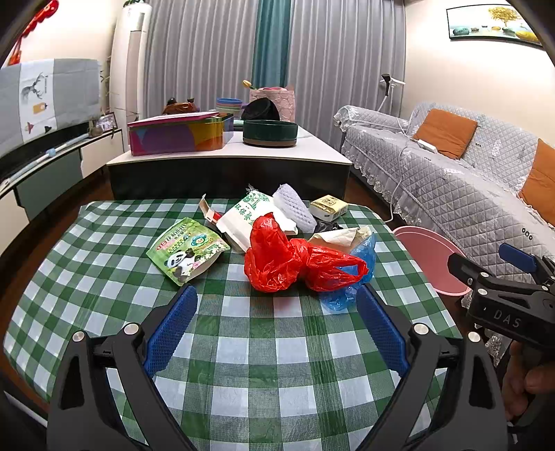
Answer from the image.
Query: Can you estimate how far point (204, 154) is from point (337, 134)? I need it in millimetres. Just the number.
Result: 2112
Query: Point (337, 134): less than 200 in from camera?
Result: yes
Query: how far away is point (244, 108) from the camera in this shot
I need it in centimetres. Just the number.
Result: 80.2
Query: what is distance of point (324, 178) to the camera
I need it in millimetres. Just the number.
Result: 453
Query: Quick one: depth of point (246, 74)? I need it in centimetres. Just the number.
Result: 173.2
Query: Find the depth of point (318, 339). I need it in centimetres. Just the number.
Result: 20.3
